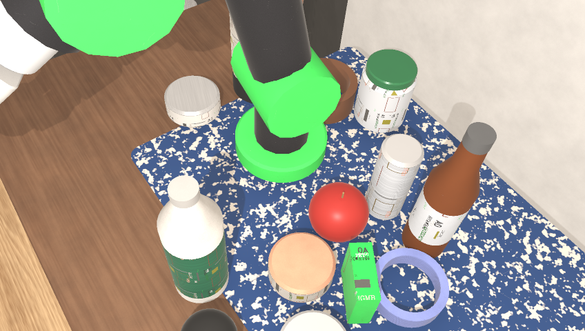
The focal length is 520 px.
nearer the camera, the spot at x=339, y=76 or the spot at x=392, y=29: the spot at x=339, y=76
range to the spot at x=206, y=210: 52.9 cm
camera-to-can near x=192, y=101 distance: 79.8 cm
depth order the spot at x=460, y=104 vs the spot at x=434, y=260 - farther: the spot at x=460, y=104
lens-to-spot at x=326, y=232 distance: 66.9 cm
